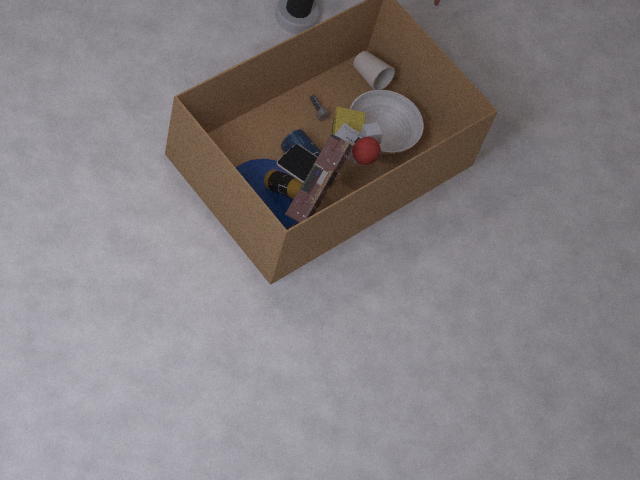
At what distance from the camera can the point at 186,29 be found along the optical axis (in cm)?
358.3

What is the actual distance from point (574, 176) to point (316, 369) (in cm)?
83.9

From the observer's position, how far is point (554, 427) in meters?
3.20

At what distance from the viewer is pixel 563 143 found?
3.61m

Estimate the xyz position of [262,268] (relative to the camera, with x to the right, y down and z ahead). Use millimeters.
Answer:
(-125, 62, 3253)

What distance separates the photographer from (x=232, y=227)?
10.756ft

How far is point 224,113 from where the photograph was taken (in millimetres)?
3413

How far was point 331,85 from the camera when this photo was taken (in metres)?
3.57

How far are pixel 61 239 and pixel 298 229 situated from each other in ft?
1.72

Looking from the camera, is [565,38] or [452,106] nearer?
[452,106]

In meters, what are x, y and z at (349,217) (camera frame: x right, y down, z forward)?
(0.064, -0.049, 3.252)

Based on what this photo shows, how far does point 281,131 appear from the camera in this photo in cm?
347.4

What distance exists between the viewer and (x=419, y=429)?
3.14 m

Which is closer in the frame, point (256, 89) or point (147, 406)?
point (147, 406)

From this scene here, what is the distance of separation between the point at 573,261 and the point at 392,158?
479 millimetres

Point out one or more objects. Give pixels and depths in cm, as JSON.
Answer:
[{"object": "bottle", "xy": [282, 183], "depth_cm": 330.4}, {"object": "box", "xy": [319, 179], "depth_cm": 319.4}]

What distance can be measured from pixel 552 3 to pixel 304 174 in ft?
3.17

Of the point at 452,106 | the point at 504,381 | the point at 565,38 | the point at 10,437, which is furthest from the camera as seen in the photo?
the point at 565,38
